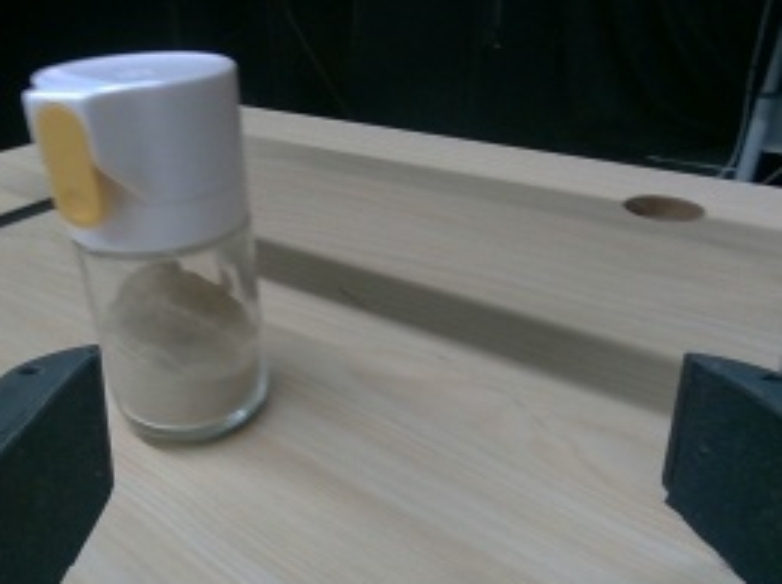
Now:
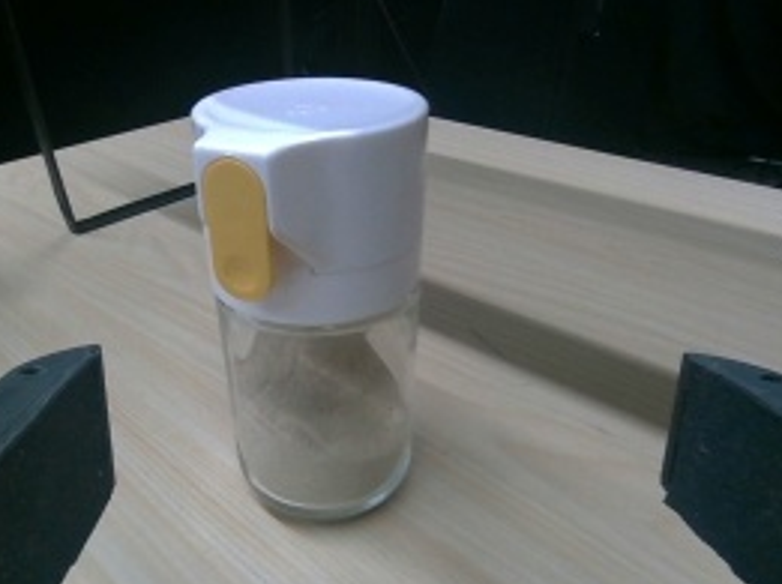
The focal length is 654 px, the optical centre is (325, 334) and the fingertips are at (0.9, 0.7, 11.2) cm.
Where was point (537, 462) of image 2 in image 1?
[384, 385]
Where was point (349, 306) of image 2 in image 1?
[178, 234]
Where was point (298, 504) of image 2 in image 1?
[162, 426]
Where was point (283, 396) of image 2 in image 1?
[145, 326]
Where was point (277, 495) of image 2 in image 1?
[142, 419]
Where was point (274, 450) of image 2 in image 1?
[135, 376]
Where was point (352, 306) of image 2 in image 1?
[181, 234]
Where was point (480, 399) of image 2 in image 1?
[339, 341]
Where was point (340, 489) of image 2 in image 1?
[199, 409]
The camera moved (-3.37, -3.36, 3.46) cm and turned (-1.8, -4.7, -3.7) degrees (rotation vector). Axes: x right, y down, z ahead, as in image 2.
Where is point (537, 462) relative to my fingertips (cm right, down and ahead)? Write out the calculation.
Match in image 1: (384, 385)
Lens distortion: small
With the camera's turn undone = (384, 385) rotated by (1.8, 4.7, 3.7) degrees = (436, 370)
Disparity in x = 436 − 537 = -101 px
Pixels from centre = 436 − 325 = 111 px
Depth = (focal length × move right − pixels from centre × move ahead) ÷ disparity = (654 × (-3.37) − 111 × 3.46) ÷ (-101) = (-2203.98 − 384.06) ÷ (-101) = -2588.04 ÷ (-101) = 25.6 cm
Right of the camera = (x − centre x) × depth ÷ focal length = (537 − 325) × 25.6 ÷ 654 = 8.3 cm
Down from the camera = (y − centre y) × depth ÷ focal length = (462 − 334) × 25.6 ÷ 654 = 5.0 cm
From the fingertips = (right, down, depth) − fingertips = (8.3, 5.0, 25.6) − (0.9, 0.7, 11.2) = (7.4, 4.3, 14.4) cm
If I closed now, would that point be between the fingertips? no
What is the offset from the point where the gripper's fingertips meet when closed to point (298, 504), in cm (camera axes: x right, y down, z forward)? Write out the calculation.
Match in image 1: (162, 426)
Lens distortion: small
With the camera's turn undone = (162, 426) rotated by (1.8, 4.7, 3.7) degrees = (214, 395)
Disparity in y = 395 − 504 = -109 px
Pixels from centre = 395 − 334 = 61 px
Depth = (focal length × move down − pixels from centre × move ahead) ÷ disparity = (654 × (-3.36) − 61 × 3.46) ÷ (-109) = (-2197.44 − 211.06) ÷ (-109) = -2408.5 ÷ (-109) = 22.1 cm
Right of the camera = (x − centre x) × depth ÷ focal length = (298 − 325) × 22.1 ÷ 654 = -0.9 cm
Down from the camera = (y − centre y) × depth ÷ focal length = (504 − 334) × 22.1 ÷ 654 = 5.7 cm
From the fingertips = (right, down, depth) − fingertips = (-0.9, 5.7, 22.1) − (0.9, 0.7, 11.2) = (-1.8, 5.0, 10.9) cm
If I closed now, would that point be between the fingertips? no
